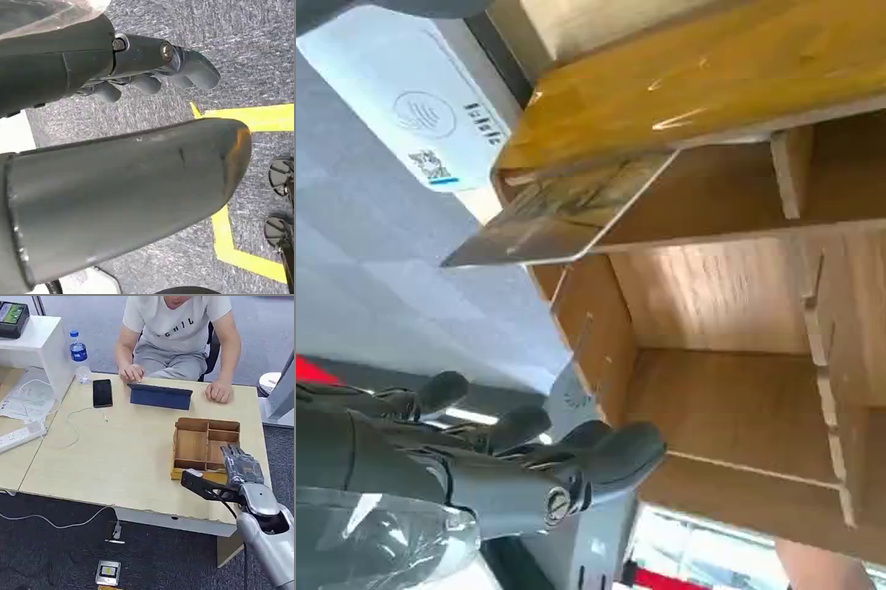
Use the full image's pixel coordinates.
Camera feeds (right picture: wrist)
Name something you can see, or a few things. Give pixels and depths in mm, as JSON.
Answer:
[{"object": "white card sensor", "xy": [415, 104], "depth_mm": 234}, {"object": "box", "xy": [792, 73], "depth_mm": 146}]

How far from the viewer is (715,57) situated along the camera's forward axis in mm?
168

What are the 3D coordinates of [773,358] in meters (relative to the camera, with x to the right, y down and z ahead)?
(0.079, 0.028, 0.246)

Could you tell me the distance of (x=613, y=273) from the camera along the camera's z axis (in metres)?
0.26

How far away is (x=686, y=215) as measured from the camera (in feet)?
0.59

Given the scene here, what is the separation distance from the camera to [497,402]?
3498mm

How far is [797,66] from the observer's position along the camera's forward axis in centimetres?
14.5

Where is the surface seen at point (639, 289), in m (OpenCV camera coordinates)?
(0.022, -0.003, 0.260)

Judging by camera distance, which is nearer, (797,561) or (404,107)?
(404,107)

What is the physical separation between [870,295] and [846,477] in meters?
0.07

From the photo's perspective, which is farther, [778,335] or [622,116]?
[778,335]

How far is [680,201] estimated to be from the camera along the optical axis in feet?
0.61

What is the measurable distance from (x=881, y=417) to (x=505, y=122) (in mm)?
200

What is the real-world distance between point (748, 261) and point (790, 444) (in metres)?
0.07

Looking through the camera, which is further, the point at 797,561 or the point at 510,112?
the point at 797,561

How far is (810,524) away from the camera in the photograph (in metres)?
0.22

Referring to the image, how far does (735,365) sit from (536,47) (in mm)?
166

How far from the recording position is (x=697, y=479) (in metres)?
0.25
